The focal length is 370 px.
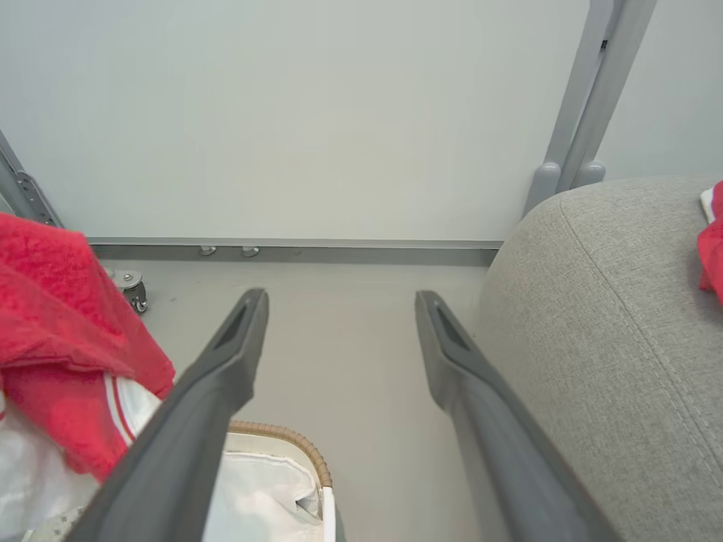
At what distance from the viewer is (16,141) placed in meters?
0.600

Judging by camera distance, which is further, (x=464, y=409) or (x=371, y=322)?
(x=371, y=322)

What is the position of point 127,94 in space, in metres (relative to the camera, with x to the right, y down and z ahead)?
(-0.371, -0.282, 0.548)

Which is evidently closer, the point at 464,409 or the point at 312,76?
the point at 464,409

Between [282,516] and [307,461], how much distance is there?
9.9cm

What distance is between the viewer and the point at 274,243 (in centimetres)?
74.2

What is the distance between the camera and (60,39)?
495mm

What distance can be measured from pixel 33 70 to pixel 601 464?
33.26 inches

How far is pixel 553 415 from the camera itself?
0.899 feet

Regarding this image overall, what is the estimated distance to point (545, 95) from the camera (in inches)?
21.55

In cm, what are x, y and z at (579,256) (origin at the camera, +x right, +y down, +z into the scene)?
(17.3, -1.2, 30.7)

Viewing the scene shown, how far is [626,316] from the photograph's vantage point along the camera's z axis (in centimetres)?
25.4

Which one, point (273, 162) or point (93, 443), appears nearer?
point (93, 443)

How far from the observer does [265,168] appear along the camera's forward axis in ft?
2.065

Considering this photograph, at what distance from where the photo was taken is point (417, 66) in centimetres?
52.4

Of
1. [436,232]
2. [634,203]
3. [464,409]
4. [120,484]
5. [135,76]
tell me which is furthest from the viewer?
[436,232]

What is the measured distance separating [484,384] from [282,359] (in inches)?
22.35

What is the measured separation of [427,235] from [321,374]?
327mm

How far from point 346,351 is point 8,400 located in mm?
512

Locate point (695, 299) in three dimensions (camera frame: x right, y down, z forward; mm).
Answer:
(206, 17, 239)

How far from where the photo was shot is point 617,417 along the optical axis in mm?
229

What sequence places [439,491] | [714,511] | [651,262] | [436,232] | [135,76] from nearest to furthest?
[714,511] → [651,262] → [439,491] → [135,76] → [436,232]

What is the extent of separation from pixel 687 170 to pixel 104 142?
96.9cm
